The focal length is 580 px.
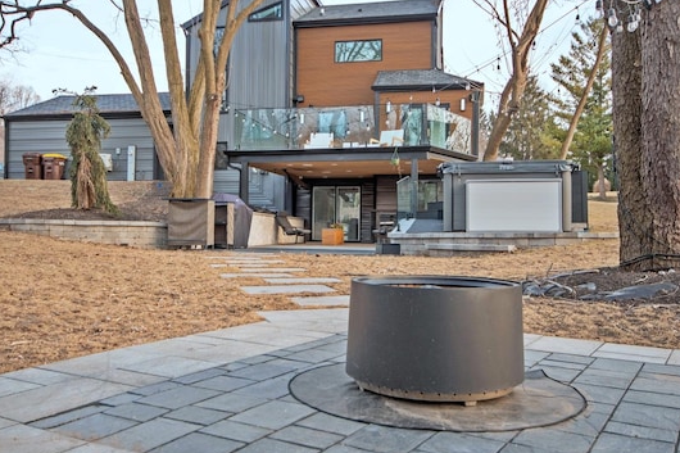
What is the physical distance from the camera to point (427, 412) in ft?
8.89

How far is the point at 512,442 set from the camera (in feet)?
7.74

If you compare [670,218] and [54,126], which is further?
[54,126]

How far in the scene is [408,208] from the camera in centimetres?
1588

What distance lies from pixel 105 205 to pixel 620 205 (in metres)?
10.4

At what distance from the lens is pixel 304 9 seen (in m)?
22.8

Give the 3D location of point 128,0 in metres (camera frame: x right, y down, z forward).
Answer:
(-4.67, -4.99, 12.74)

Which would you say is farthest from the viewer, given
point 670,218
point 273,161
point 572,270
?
point 273,161

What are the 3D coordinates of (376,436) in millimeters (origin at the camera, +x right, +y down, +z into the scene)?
(148, 856, 2387)

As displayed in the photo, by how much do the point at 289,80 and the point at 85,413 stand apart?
19405mm

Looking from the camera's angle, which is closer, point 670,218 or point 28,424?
point 28,424

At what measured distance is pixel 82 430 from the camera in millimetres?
2401

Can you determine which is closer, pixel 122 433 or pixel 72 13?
pixel 122 433

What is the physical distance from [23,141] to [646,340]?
79.6ft

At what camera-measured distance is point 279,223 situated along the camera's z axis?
18.7 metres

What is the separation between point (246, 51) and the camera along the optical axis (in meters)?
21.3

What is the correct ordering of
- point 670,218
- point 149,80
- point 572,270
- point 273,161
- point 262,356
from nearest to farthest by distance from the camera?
1. point 262,356
2. point 670,218
3. point 572,270
4. point 149,80
5. point 273,161

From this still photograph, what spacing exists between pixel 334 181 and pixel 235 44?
6.23 m

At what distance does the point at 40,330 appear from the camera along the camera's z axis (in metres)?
4.47

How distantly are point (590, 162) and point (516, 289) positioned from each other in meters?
31.9

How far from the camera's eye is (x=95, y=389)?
9.93ft

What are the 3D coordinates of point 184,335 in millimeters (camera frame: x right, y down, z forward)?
(-1237, 865, 4613)

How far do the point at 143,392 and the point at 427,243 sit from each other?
11.0 m
